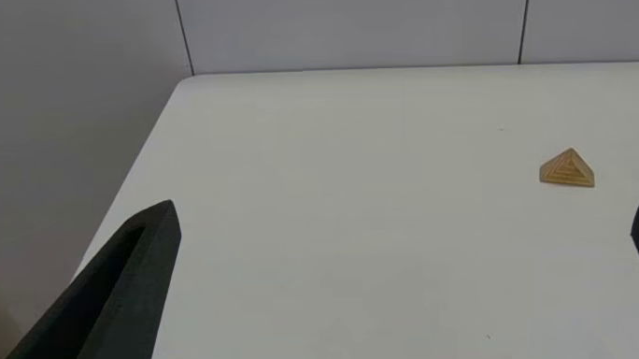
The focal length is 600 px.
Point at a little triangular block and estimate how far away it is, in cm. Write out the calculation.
Location: (563, 171)
Opposite edges: (544, 163), (590, 168)
Apparent span = √((590 − 544)² + (168 − 163)²) = 46 px
True span ≈ 4.1 cm
Distance from the camera = focal length × true span ÷ apparent span = 600 × 4.1 ÷ 46 = 53.5 cm
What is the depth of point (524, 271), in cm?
46.0
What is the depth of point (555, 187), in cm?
53.8
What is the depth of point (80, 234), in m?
0.924
